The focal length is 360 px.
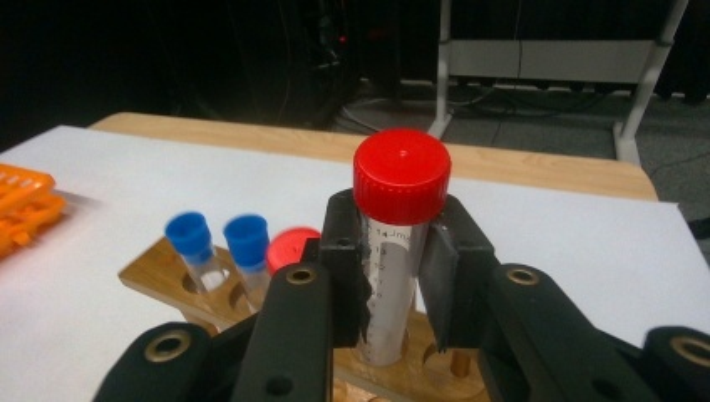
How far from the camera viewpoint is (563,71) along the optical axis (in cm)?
142.8

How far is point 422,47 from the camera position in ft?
6.387

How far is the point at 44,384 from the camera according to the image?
0.231m

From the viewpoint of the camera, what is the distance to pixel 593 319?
22.7cm

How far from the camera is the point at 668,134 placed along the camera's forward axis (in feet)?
4.848

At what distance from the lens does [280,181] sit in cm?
38.6

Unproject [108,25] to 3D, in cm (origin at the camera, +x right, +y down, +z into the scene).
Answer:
(-86.2, -61.7, 126.5)

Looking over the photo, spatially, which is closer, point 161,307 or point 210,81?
point 161,307

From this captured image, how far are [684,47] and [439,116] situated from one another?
3.525 ft

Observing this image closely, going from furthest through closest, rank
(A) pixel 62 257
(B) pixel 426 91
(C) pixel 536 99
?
(B) pixel 426 91, (C) pixel 536 99, (A) pixel 62 257

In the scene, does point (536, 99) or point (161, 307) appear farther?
point (536, 99)

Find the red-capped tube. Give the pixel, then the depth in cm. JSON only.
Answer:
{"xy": [399, 243], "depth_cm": 8.1}

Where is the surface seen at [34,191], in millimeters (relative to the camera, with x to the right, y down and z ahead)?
(-299, -9, 337)

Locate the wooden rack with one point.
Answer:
[191,278]

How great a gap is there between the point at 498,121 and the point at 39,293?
69.15 inches

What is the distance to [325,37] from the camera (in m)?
1.902

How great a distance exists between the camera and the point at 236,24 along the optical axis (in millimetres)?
1402

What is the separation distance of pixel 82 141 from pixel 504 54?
4.843ft

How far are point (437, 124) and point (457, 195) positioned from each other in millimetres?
1423
